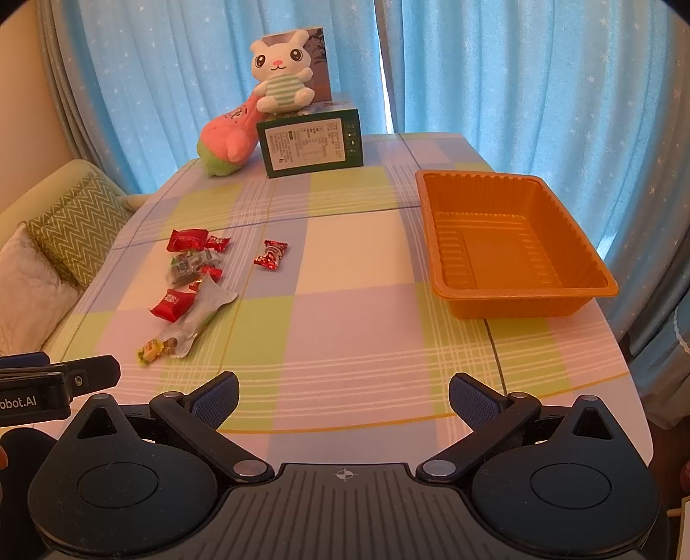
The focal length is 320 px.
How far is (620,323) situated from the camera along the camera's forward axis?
38.76 inches

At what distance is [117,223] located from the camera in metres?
1.073

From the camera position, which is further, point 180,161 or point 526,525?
point 180,161

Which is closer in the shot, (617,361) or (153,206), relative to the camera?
(617,361)

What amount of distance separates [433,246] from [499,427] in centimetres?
28.0

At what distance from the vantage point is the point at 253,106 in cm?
64.0

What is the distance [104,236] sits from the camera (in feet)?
3.355

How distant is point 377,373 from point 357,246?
0.202 m

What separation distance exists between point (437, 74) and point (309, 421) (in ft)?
2.957

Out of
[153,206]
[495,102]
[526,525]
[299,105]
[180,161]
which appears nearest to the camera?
[526,525]

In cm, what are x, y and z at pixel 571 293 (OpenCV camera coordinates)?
(22.5, -0.5, 26.1)

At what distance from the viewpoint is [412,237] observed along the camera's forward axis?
0.452 metres

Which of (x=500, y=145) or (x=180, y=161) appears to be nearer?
(x=500, y=145)

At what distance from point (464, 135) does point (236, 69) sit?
733 millimetres

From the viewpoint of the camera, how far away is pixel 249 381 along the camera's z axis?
31.7 cm

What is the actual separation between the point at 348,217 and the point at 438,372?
0.296m

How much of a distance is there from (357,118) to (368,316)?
0.422 meters

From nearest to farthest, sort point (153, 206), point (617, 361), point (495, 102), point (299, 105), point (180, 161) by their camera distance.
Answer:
point (617, 361) → point (299, 105) → point (153, 206) → point (495, 102) → point (180, 161)

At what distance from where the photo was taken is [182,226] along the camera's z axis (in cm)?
55.5

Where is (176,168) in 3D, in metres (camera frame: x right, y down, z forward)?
(-0.716, -0.562, 1.184)

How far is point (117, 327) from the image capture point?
15.36 inches

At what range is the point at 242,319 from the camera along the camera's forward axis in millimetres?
378

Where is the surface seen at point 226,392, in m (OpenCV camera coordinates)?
(-0.043, 0.035, 0.111)
